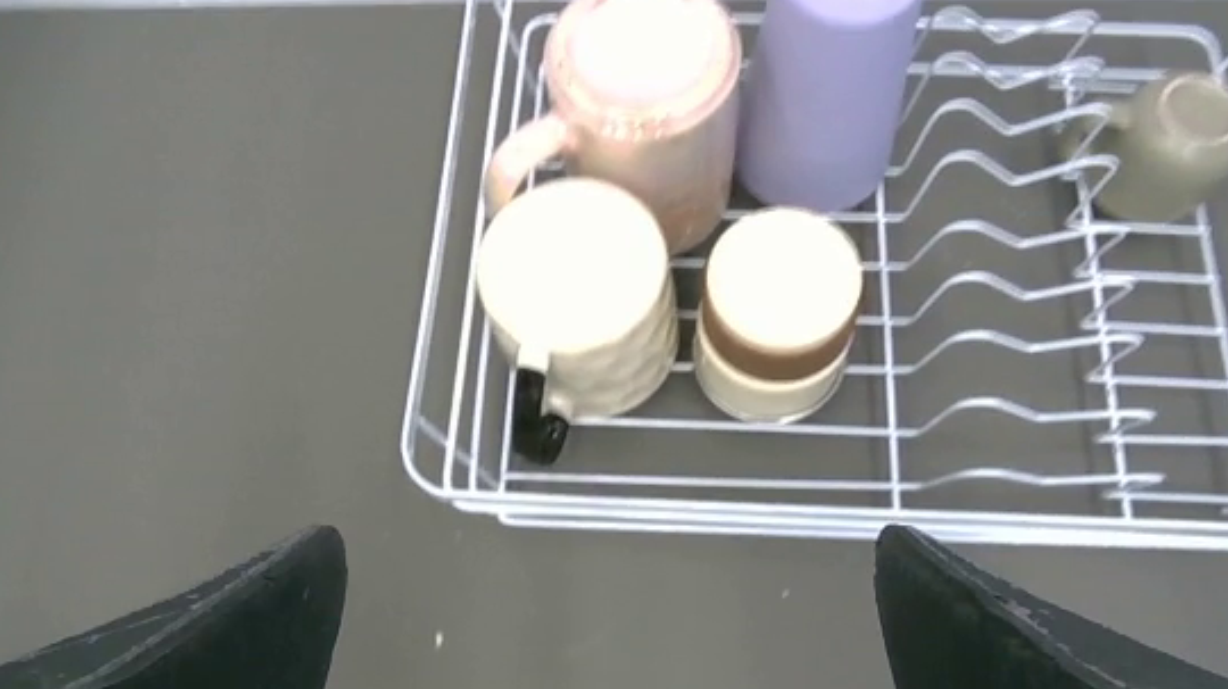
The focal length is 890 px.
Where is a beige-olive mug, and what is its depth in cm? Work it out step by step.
Position in the image: (1172, 139)
Edges: (1121, 103), (1211, 193)
Apparent size = sqrt((1211 - 1121)**2 + (193 - 103)**2) = 127 px
Real size ~ 6.2 cm
Distance = focal length * real size / apparent size = 890 * 6.2 / 127 = 43.4 cm
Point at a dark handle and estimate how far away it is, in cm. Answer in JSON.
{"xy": [530, 414], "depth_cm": 38.8}
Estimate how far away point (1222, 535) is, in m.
0.426
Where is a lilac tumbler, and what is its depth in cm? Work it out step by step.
Position in the image: (831, 53)
Edges: (757, 46), (903, 77)
Apparent size = sqrt((903 - 757)**2 + (77 - 46)**2) = 149 px
Real size ~ 6.7 cm
Distance = focal length * real size / apparent size = 890 * 6.7 / 149 = 40.0 cm
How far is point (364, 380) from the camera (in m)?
0.476
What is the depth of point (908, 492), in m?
0.444
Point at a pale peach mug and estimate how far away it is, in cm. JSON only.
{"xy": [642, 76], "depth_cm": 36.9}
